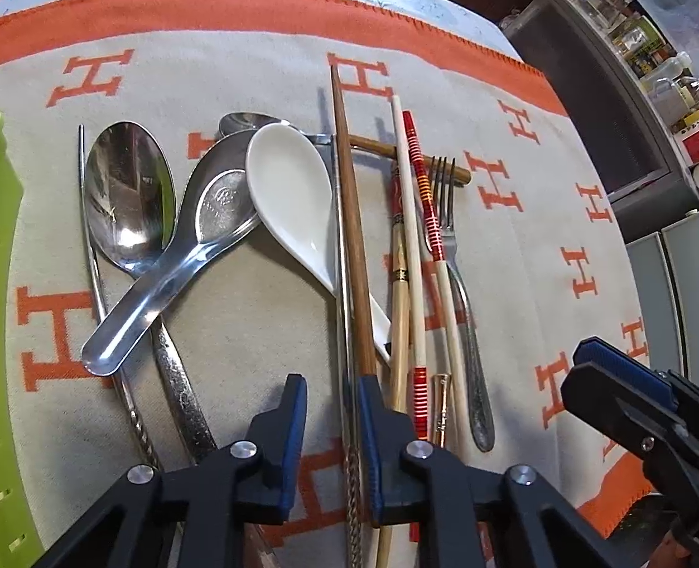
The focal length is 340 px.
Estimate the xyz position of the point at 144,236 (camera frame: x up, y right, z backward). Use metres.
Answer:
(0.019, -0.080, -0.116)

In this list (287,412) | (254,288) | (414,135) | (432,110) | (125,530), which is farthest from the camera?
(432,110)

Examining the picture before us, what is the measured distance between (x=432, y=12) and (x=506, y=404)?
412 millimetres

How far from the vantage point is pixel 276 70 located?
6.96 inches

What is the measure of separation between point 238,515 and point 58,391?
100 mm

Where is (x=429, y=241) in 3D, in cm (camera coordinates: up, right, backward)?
(2.1, 4.0, -16.7)

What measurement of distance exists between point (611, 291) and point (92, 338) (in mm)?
376

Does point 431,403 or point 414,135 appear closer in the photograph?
point 431,403

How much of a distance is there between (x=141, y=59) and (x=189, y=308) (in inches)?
6.22

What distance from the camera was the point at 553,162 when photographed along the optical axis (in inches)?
10.99

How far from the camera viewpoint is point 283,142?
0.443 feet

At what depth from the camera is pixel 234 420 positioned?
12.1cm

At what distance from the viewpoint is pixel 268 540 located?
4.35 inches

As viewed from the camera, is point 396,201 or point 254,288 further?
point 396,201

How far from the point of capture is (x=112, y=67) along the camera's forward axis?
0.136 metres

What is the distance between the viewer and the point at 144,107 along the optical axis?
139mm

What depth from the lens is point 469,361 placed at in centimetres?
16.9

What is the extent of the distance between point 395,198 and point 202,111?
0.113 meters

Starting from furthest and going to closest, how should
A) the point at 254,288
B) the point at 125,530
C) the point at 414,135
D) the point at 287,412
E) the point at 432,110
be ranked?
1. the point at 432,110
2. the point at 414,135
3. the point at 254,288
4. the point at 287,412
5. the point at 125,530

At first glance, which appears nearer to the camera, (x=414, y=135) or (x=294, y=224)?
(x=294, y=224)

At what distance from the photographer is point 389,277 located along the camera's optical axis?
16.6 centimetres

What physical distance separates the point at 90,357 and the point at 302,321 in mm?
87

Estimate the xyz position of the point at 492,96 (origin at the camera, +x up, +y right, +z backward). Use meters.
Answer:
(0.176, 0.137, -0.269)
